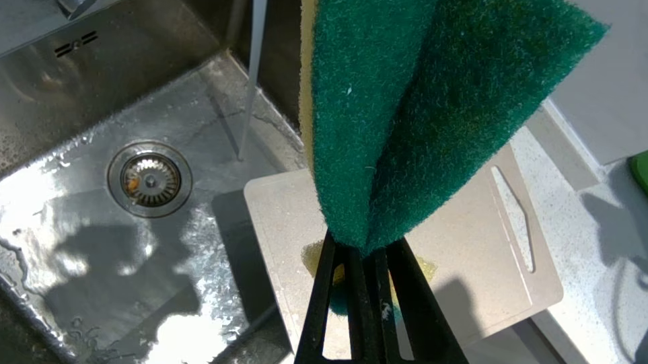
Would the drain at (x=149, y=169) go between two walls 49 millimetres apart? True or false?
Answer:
False.
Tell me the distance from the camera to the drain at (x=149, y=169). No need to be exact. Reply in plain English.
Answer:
Its depth is about 633 millimetres.
